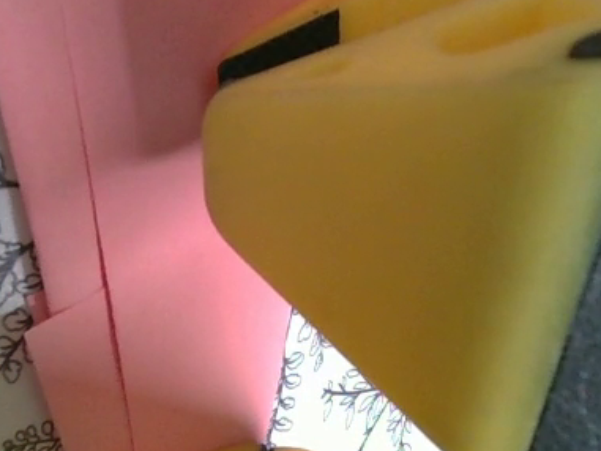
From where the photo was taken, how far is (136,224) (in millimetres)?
72

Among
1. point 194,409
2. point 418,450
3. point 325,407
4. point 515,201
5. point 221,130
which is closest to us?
point 515,201

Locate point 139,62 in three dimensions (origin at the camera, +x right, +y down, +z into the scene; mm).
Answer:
(-18, -18, 69)

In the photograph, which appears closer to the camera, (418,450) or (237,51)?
(237,51)

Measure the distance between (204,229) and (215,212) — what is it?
0.015 m

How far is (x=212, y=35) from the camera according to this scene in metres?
0.076

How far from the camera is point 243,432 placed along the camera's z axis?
0.302 feet

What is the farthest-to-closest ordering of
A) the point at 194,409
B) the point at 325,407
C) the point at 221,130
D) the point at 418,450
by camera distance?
the point at 418,450
the point at 325,407
the point at 194,409
the point at 221,130

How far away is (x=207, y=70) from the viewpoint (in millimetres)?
77

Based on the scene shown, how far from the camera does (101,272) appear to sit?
0.069m

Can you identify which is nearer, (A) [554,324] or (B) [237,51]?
(A) [554,324]

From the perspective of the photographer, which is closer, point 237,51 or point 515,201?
point 515,201

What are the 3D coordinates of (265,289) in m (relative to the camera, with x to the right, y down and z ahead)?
(-0.005, 0.010, 0.092)

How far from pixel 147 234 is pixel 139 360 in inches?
0.63

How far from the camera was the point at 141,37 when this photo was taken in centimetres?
6.9

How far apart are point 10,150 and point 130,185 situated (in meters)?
0.015

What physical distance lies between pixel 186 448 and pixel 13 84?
53mm

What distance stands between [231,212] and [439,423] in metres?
0.029

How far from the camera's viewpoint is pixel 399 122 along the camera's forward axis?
0.044m

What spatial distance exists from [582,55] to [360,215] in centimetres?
1.9

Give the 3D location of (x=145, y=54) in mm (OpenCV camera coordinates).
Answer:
(-18, -19, 69)

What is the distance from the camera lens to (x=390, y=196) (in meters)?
0.047

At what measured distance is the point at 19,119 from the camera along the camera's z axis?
0.059 meters
